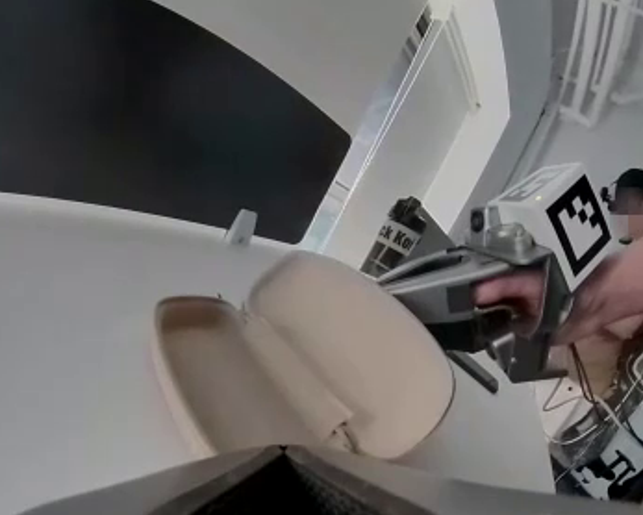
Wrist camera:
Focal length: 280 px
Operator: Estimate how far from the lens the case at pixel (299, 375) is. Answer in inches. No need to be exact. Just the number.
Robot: 7
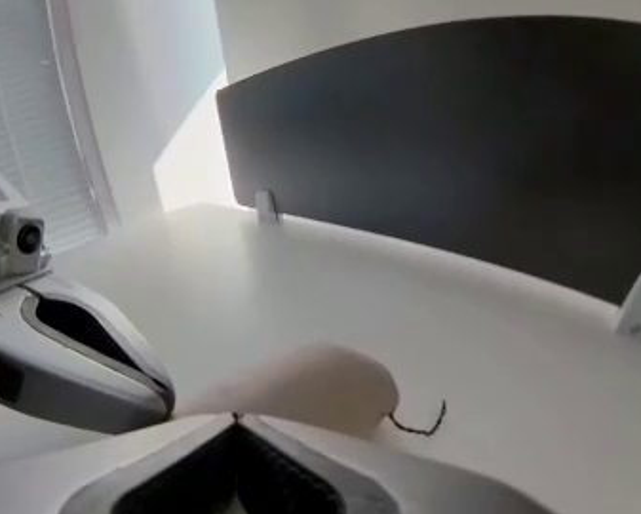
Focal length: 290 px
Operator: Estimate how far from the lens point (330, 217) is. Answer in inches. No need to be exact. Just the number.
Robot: 17
